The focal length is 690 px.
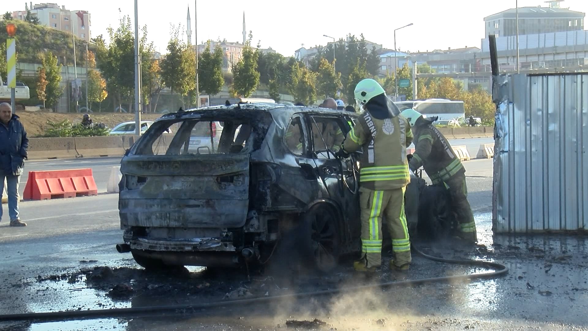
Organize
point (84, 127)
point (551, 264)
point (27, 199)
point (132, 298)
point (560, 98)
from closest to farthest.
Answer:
point (132, 298) → point (551, 264) → point (560, 98) → point (27, 199) → point (84, 127)

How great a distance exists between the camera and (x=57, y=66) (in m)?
66.5

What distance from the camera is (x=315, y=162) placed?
6.28 m

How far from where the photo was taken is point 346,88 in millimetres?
72125

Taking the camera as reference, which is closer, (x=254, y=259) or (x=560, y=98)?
(x=254, y=259)

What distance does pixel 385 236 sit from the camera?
7.21 m

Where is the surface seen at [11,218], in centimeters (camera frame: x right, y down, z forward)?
(-407, 76, 996)

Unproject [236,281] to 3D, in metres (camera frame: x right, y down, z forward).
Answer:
(-0.50, 1.02, 6.09)

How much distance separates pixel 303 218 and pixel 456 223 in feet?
10.7

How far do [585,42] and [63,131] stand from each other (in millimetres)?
50150

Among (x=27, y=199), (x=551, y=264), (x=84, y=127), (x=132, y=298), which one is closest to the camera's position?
(x=132, y=298)

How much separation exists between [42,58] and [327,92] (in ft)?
123

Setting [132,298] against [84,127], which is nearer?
[132,298]

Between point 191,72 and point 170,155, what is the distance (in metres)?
41.5

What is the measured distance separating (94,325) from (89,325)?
0.05m

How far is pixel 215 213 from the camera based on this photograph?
5676mm

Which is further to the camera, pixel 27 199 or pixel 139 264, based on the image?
pixel 27 199

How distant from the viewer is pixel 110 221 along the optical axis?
34.1ft

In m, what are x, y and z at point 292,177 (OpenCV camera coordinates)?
(-0.01, 0.11, 5.86)

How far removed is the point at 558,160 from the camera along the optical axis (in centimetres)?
871

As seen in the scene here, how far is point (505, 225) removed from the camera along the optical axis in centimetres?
882

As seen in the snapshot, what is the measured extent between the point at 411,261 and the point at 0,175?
605cm

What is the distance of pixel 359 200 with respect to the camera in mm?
6531
